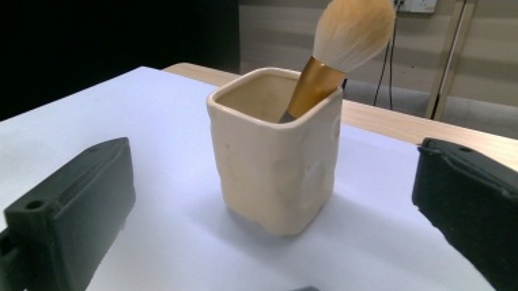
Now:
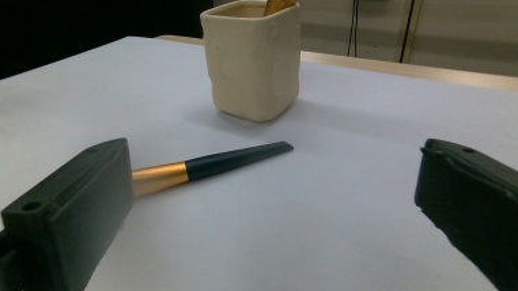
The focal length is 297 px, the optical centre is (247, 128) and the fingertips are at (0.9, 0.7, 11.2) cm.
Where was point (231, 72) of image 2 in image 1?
[245, 177]
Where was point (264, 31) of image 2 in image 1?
[290, 141]
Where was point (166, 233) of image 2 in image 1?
out of view
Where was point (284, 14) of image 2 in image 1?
[320, 111]
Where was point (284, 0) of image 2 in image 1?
[321, 85]
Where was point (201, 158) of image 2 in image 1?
out of view
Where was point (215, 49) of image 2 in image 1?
[224, 146]
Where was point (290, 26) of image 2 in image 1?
[327, 122]
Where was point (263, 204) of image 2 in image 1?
out of view
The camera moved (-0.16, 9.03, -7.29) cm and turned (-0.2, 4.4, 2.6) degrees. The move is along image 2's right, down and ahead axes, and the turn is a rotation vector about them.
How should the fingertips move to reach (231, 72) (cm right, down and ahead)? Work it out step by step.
Match in image 1: (245, 177)
Lens distortion: small
With the camera's turn undone = (245, 177) rotated by (0.2, -4.4, -2.6) degrees = (224, 177)
Parallax in y = 177 - 72 = 105 px
Pixels from centre = 177 - 128 = 49 px
Depth = (focal length × move down - pixels from centre × move ahead) / parallax = (297 × 9.03 - 49 × (-7.29)) / 105 = (2681.91 - (-357.21)) / 105 = 3039.12 / 105 = 28.9 cm
Right of the camera = (x - centre x) × depth / focal length = (231 - 247) × 28.9 / 297 = -1.6 cm
Down from the camera = (y - centre y) × depth / focal length = (72 - 128) × 28.9 / 297 = -5.4 cm
Offset = (right, down, depth) - fingertips = (-1.6, -5.4, 28.9) - (0.9, 0.7, 11.2) = (-2.5, -6.1, 17.7) cm
Between the fingers? no
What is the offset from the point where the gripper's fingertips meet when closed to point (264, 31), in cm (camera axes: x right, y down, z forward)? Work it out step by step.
Match in image 1: (290, 141)
Lens distortion: small
With the camera's turn undone = (290, 141) rotated by (0.2, -4.4, -2.6) degrees = (267, 138)
Parallax in y = 138 - 31 = 107 px
Pixels from centre = 138 - 128 = 10 px
Depth = (focal length × move down - pixels from centre × move ahead) / parallax = (297 × 9.03 - 10 × (-7.29)) / 107 = (2681.91 - (-72.9)) / 107 = 2754.81 / 107 = 25.7 cm
Right of the camera = (x - centre x) × depth / focal length = (264 - 247) × 25.7 / 297 = 1.5 cm
Down from the camera = (y - centre y) × depth / focal length = (31 - 128) × 25.7 / 297 = -8.4 cm
Offset = (right, down, depth) - fingertips = (1.5, -8.4, 25.7) - (0.9, 0.7, 11.2) = (0.6, -9.1, 14.5) cm
Between the fingers? no
